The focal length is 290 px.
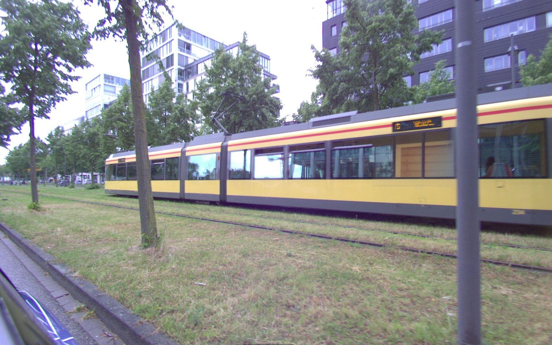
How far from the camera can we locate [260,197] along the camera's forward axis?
37.3 ft

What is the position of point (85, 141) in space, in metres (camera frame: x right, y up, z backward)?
(-25.08, 3.97, -38.66)

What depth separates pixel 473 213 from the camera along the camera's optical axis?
6.80 m

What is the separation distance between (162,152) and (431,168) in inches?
552

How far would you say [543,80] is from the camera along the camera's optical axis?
6.35 m

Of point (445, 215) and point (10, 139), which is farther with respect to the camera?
point (10, 139)

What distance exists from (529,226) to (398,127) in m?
3.62

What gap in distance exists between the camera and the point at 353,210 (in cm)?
881

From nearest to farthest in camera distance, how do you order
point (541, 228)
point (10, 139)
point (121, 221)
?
point (541, 228) < point (121, 221) < point (10, 139)

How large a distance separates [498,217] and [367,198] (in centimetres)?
305

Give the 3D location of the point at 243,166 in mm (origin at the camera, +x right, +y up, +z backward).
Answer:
(-1189, 219, -12150)

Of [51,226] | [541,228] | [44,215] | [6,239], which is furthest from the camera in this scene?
[44,215]

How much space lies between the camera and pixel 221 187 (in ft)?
42.7

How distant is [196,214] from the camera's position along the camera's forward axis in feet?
34.4

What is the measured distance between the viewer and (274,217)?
31.8 ft

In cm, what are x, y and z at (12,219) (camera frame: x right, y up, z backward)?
(-849, -153, -939)

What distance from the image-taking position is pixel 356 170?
871 cm

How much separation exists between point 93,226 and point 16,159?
86450mm

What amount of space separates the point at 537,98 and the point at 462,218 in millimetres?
2949

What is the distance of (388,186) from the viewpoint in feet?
26.6

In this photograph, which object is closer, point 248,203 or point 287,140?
point 287,140

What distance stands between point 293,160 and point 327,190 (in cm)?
406

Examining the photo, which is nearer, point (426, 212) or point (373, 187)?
point (426, 212)
